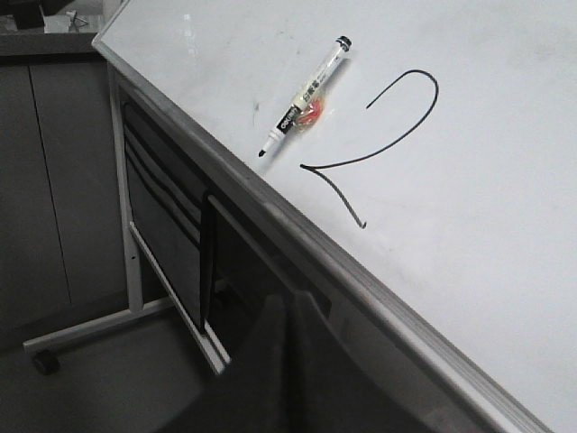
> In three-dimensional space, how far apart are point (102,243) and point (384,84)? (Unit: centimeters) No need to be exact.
99 cm.
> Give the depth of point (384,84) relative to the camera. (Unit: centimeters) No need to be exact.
39 cm.
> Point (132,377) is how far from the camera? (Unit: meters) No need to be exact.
1.23 m.
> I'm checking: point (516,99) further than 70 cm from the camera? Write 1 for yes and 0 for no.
0
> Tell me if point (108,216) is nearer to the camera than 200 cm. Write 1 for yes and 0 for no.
1
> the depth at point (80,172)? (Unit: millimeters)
1038 mm.
